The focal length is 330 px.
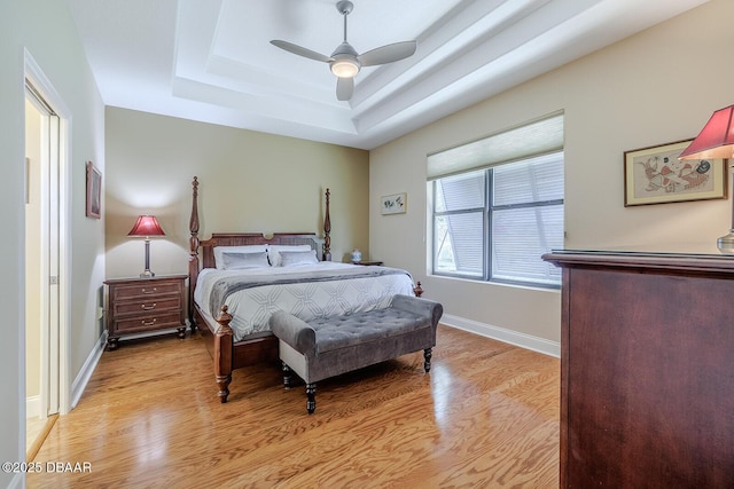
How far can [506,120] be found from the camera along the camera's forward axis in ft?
11.9

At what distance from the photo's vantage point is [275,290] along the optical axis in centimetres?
272

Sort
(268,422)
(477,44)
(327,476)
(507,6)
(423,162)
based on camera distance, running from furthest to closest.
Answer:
1. (423,162)
2. (477,44)
3. (507,6)
4. (268,422)
5. (327,476)

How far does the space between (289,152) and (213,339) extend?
10.6 feet

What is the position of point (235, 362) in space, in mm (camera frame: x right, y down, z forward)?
(-983, 884, 2457)

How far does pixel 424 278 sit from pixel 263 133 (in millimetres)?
3199

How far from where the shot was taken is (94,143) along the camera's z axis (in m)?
3.17

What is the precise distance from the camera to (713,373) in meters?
0.63

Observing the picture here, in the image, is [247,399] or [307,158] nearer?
[247,399]

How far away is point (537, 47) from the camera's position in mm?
2812

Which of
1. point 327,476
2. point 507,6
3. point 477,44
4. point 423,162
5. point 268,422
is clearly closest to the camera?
point 327,476

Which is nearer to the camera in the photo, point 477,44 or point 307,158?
point 477,44

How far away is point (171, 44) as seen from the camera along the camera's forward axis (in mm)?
2713

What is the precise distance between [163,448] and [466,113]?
4.29 m

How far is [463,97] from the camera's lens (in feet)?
12.4

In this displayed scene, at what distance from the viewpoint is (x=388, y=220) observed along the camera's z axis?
215 inches

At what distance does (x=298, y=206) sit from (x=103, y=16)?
10.2 feet

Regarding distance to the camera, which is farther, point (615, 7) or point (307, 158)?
point (307, 158)

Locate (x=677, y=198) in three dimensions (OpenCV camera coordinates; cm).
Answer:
(229, -34, 242)

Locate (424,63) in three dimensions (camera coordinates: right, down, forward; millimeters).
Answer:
(600, -1877, 3400)

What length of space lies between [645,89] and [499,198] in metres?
1.60

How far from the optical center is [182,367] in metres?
3.00

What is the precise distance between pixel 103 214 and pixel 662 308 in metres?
4.75
